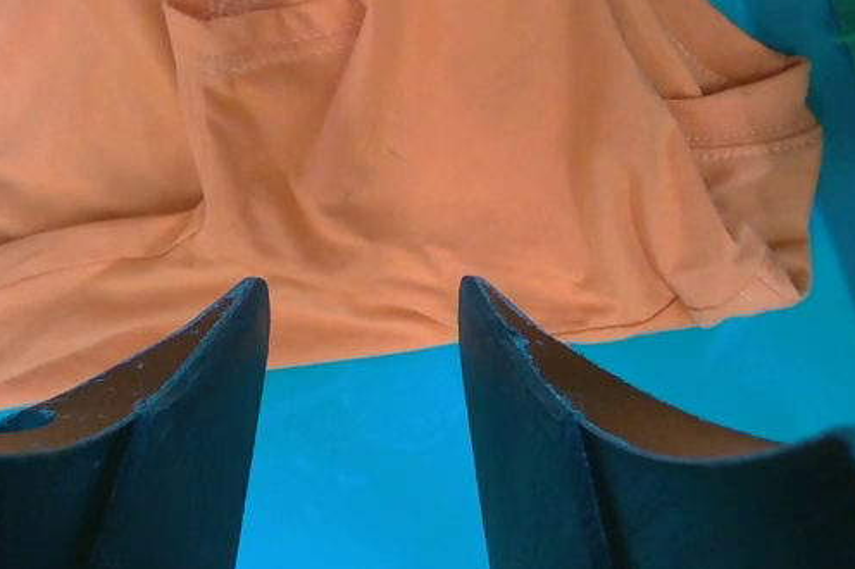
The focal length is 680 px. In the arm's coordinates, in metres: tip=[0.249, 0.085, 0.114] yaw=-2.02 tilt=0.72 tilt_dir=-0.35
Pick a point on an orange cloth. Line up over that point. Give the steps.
Orange cloth: pixel (438, 64)
Spot straight below the gripper: (388, 211)
Error right in the image: about 0.016 m
Error up in the image: about 0.053 m
Image right, in the arm's axes = (cos(yaw), sin(yaw)) = (cos(-2.02), sin(-2.02)) = (-0.434, -0.901)
Image up, in the arm's axes = (-sin(yaw), cos(yaw)) = (0.901, -0.434)
Move = error right * image right + error up * image up = 0.016 * (-0.434, -0.901) + 0.053 * (0.901, -0.434) = (0.041, -0.037) m
Target = tip + move = (0.249, 0.085) + (0.041, -0.037) = (0.290, 0.048) m
Distance to move = sqrt(0.041^2 + (-0.037)^2) = 0.055 m
Lined up already (within 0.02 m)? 0.055 >= 0.02, so no
